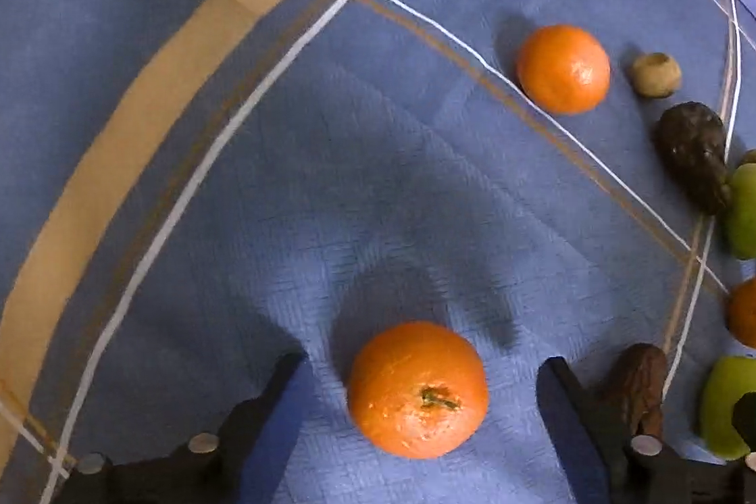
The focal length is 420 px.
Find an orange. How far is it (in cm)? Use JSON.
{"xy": [417, 390], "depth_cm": 9.3}
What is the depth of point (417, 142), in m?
0.132
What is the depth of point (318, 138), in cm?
12.4
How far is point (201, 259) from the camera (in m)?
0.109
